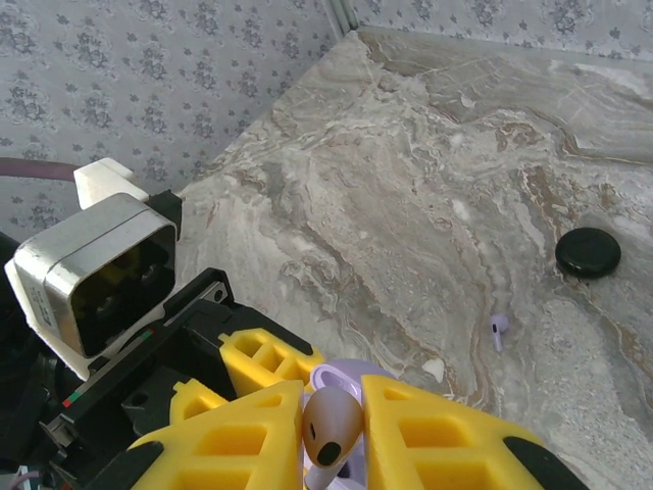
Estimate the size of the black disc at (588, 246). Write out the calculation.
Physical span ≈ 4.8 cm
Endpoints: (588, 227), (588, 279)
Span in the image = 279 - 227 = 52 px
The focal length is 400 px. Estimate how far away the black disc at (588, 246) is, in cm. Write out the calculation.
Distance from the camera = focal length * physical span / span in the image = 400 * 4.8 / 52 = 36.9 cm
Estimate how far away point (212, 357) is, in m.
0.170
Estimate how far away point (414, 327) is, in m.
0.389
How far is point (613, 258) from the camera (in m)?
0.333
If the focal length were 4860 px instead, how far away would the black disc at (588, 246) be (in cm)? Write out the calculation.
Distance from the camera = focal length * physical span / span in the image = 4860 * 4.8 / 52 = 448.6 cm
